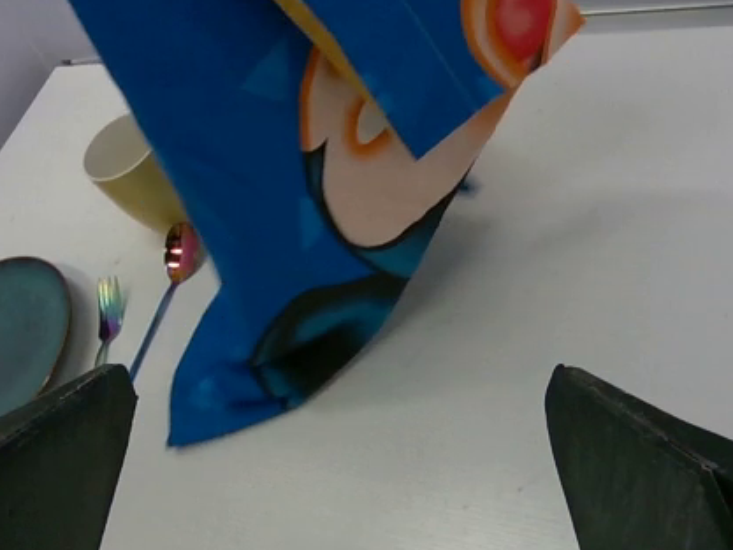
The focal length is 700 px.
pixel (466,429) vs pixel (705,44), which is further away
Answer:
Pixel (705,44).
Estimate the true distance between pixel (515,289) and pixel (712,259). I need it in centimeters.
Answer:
12.9 cm.
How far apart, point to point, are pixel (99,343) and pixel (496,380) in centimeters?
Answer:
35.7 cm.
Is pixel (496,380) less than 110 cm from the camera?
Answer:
Yes.
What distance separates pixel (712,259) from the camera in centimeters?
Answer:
46.7 cm.
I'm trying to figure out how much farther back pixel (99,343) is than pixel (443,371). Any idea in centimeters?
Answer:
12.6 cm.
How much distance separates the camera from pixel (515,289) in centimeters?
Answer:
50.3 cm.
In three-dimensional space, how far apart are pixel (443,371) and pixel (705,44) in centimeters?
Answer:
34.5 cm.
